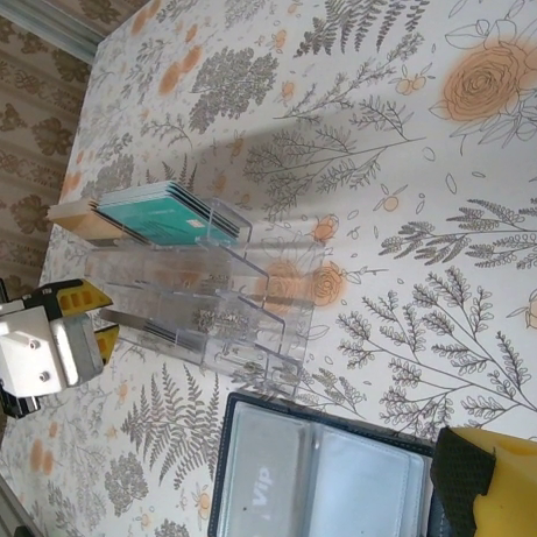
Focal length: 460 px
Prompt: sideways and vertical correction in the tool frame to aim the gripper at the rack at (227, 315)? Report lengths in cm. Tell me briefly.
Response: Move the gripper 1.8cm to the right and 10.7cm down.

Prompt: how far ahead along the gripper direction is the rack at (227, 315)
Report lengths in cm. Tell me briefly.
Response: 24.5cm.

